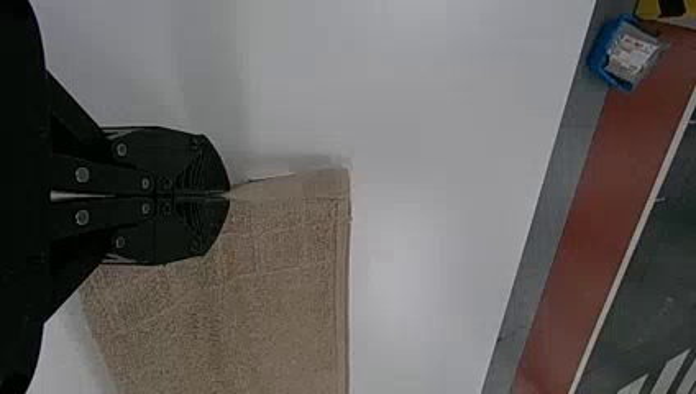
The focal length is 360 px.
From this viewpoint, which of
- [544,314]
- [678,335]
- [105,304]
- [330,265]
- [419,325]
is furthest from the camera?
[678,335]

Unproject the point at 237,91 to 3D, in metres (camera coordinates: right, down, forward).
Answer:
(-0.067, -0.063, 0.214)

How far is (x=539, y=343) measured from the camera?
2.319m

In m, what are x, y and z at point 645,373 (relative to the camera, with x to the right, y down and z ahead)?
(3.146, 1.882, 3.725)

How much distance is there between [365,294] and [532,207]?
0.650 ft

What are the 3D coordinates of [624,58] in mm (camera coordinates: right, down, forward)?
(1160, -576, 1476)

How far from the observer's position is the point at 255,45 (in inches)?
8.26

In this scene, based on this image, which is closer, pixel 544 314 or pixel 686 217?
pixel 544 314

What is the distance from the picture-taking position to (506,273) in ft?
1.275

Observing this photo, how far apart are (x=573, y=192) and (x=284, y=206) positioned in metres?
2.026

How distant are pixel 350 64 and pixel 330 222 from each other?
111 mm

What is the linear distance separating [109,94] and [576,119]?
1908 mm

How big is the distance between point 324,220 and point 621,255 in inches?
113.92

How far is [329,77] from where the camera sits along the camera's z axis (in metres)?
0.235

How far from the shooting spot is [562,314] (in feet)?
7.589

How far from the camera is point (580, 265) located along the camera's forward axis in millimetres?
2189

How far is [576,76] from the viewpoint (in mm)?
1533

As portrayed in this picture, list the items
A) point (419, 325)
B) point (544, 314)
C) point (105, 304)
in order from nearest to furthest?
1. point (105, 304)
2. point (419, 325)
3. point (544, 314)

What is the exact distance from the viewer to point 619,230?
2.269 meters

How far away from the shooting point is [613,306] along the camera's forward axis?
2.666 m

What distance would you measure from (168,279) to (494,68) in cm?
28.8

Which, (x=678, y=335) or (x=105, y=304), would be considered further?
(x=678, y=335)
